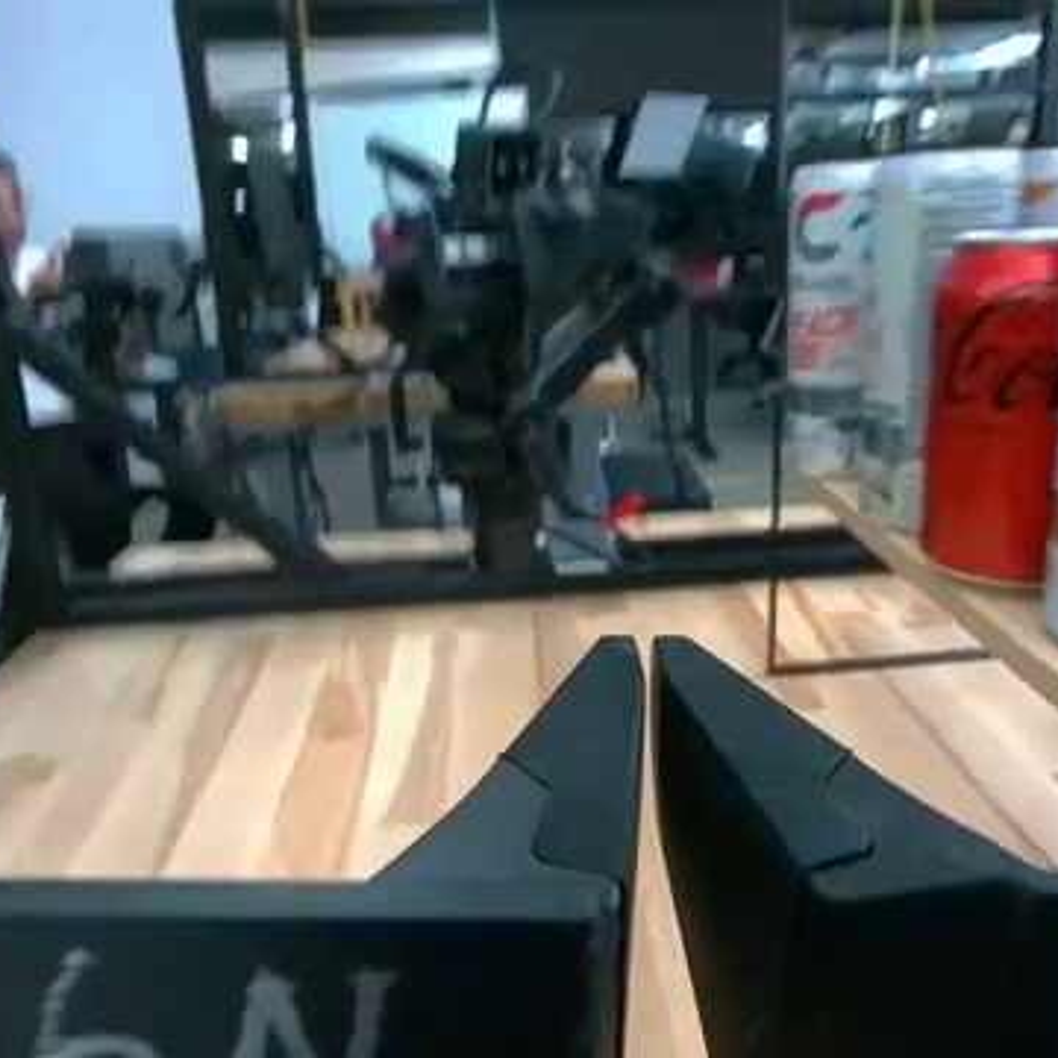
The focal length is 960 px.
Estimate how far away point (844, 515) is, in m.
0.46
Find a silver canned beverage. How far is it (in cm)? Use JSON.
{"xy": [1056, 166], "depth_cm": 35.1}
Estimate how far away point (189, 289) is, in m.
2.70
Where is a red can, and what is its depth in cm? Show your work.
Pixel: (1003, 292)
Edges: (977, 580), (1012, 229)
Apparent size = sqrt((1012 - 977)^2 + (580 - 229)^2) = 353 px
Real size ≈ 11.9 cm
Distance from the camera = focal length * real size / apparent size = 960 * 11.9 / 353 = 32.4 cm
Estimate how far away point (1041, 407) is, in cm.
30.3
